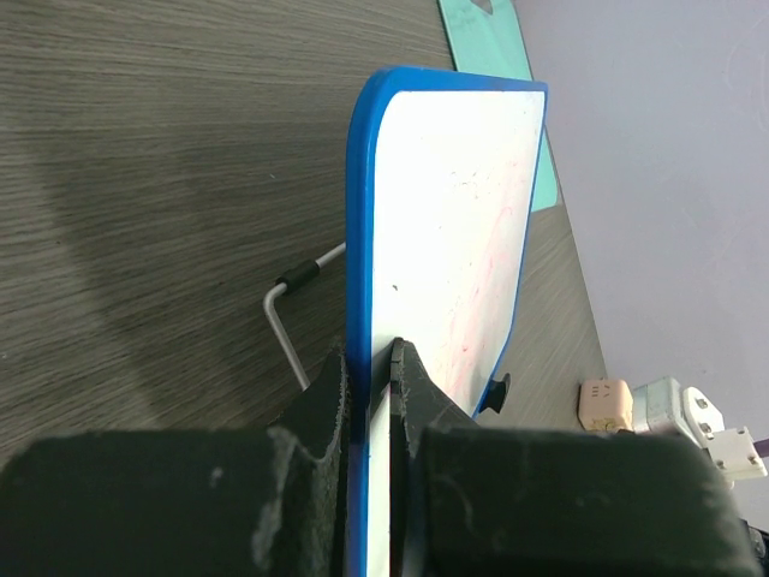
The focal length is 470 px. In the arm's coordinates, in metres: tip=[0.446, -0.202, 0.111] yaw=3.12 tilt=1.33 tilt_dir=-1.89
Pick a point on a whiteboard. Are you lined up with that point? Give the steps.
Whiteboard: pixel (445, 143)
Where the gripper would land if lowered straight down: (207, 375)
Offset right in the image ≈ -0.001 m
Offset up in the image ≈ 0.062 m
Image right, in the arm's axes = (cos(yaw), sin(yaw)) = (cos(3.12), sin(3.12)) = (-1.000, 0.022)
Image up, in the arm's axes = (-sin(yaw), cos(yaw)) = (-0.022, -1.000)
Move = offset right × image right + offset up × image up = -0.001 × (-1.000, 0.022) + 0.062 × (-0.022, -1.000) = (0.000, -0.062) m
Target = tip + move = (0.446, -0.202) + (0.000, -0.062) = (0.446, -0.264) m
Distance to move = √(0.000² + (-0.062)²) = 0.062 m
Lined up (within 0.02 m)? 0.062 ≥ 0.02, so no
